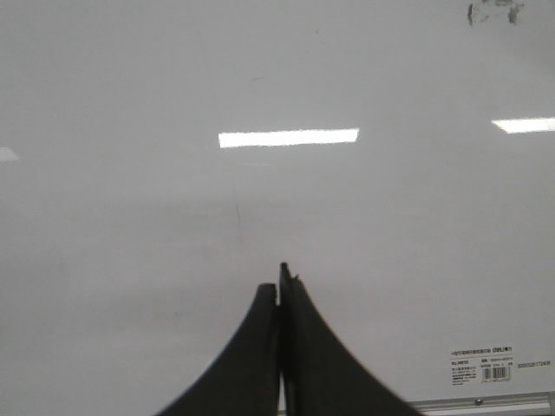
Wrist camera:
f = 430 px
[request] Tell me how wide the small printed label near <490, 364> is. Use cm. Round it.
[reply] 3 centimetres
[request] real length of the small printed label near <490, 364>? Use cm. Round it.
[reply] 5 centimetres
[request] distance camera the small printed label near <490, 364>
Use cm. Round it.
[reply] 34 centimetres
